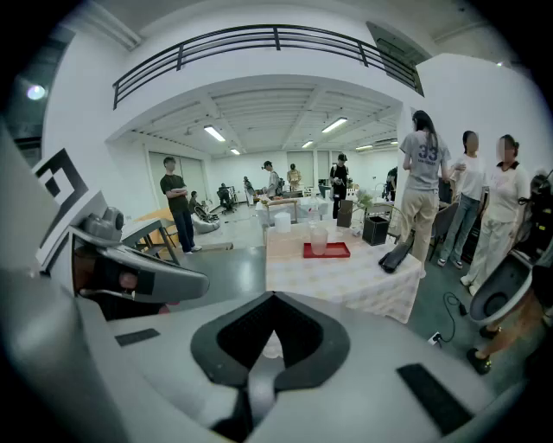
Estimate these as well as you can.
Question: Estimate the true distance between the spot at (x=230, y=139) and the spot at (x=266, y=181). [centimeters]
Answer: Roughly 211.2 centimeters.

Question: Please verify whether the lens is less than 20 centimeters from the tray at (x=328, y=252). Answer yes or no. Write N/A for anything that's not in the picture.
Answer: No.

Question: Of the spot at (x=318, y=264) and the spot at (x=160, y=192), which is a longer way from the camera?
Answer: The spot at (x=160, y=192).

